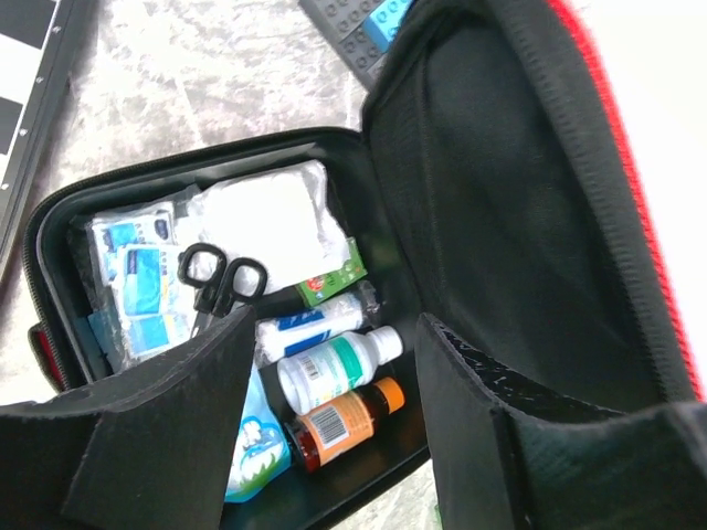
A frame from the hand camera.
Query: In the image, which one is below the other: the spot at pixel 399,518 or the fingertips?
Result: The spot at pixel 399,518 appears below the fingertips in the image.
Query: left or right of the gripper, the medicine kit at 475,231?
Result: Right.
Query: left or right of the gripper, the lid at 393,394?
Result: Right.
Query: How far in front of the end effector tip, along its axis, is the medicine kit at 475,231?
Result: 9.4 cm ahead.
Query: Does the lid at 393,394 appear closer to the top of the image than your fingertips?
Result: No.
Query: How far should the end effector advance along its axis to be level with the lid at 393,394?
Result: Approximately 6.7 cm.
